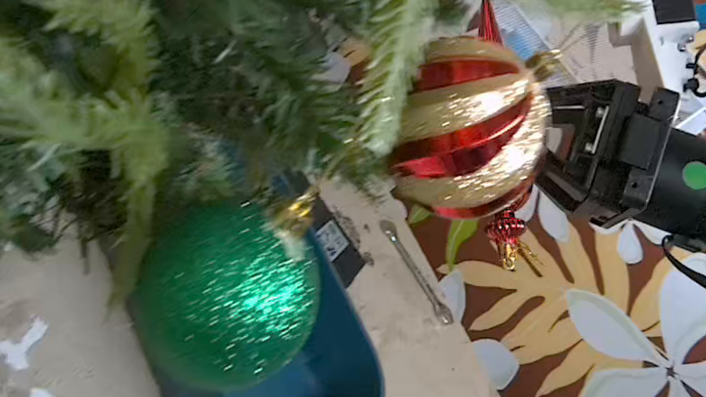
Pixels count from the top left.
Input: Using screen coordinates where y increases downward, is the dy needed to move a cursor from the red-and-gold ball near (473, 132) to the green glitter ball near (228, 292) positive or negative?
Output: Positive
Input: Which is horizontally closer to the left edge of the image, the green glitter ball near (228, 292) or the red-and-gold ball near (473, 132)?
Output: The green glitter ball
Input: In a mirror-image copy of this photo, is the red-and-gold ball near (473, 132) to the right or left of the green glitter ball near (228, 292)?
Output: Left
